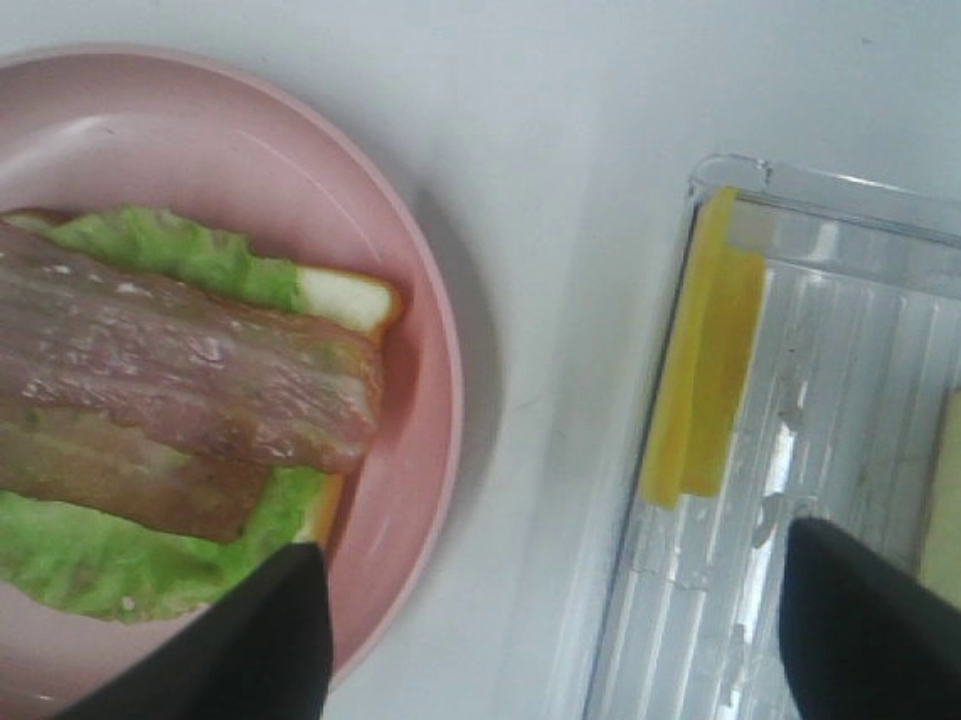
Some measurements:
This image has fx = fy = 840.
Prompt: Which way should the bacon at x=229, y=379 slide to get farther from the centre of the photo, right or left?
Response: Left.

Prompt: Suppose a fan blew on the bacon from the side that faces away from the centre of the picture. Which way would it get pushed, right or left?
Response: Right.

